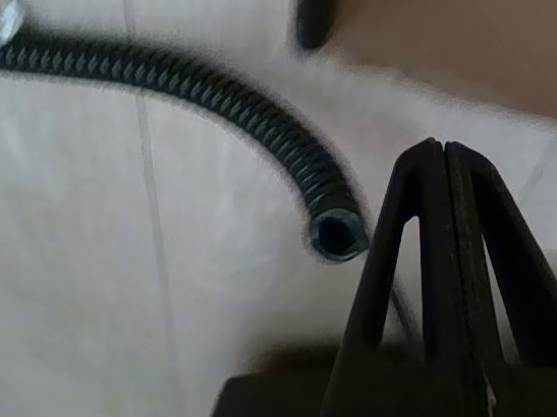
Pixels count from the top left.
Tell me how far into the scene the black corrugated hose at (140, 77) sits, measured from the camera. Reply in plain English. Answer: About 12.4 inches from the camera.
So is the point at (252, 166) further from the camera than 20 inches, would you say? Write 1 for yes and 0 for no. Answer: 0
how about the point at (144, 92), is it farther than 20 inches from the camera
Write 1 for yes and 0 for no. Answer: 0
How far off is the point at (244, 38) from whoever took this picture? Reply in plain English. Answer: Its depth is about 12.0 inches.
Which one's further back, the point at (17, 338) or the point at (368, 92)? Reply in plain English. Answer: The point at (17, 338), it's more distant.
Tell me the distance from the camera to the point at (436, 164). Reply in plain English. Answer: Maybe 4.5 inches.
